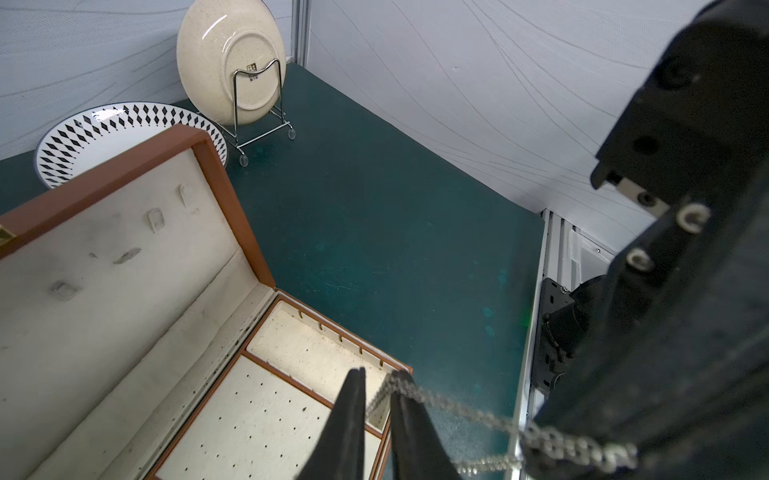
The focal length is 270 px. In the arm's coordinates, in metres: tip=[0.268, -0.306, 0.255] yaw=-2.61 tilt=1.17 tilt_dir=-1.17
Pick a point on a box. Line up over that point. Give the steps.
Box: at (172, 372)
Spot straight below the gripper: (312, 435)
Gap right in the picture ~ -0.124 m
Gap up in the picture ~ 0.034 m
Picture right, in the arm's axes = (cos(yaw), sin(yaw)) = (cos(-2.61), sin(-2.61)) = (-0.862, -0.507)
Picture up, in the arm's axes = (-sin(yaw), cos(yaw)) = (0.507, -0.862)
Move = gap right * picture right + gap up * picture up = -0.124 * (-0.862, -0.507) + 0.034 * (0.507, -0.862) = (0.124, 0.034) m
Target = tip + move = (0.268, -0.306) + (0.124, 0.034) = (0.392, -0.272) m
Length of the move = sqrt(0.124**2 + 0.034**2) = 0.129 m
Lined up to begin with (within 0.02 m)? 0.129 >= 0.02, so no
